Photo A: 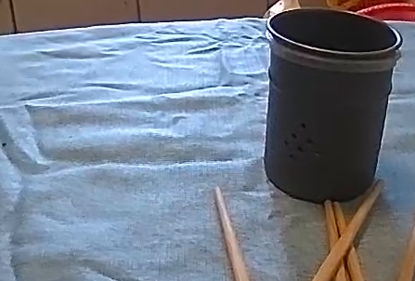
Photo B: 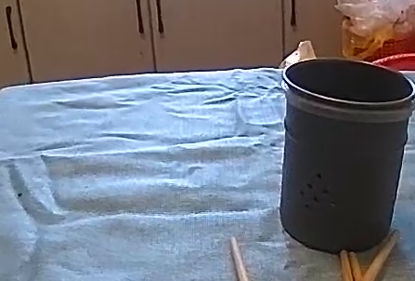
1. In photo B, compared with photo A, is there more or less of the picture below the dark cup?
Less.
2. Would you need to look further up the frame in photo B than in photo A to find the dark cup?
No.
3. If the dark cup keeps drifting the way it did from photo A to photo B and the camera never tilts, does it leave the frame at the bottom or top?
Bottom.
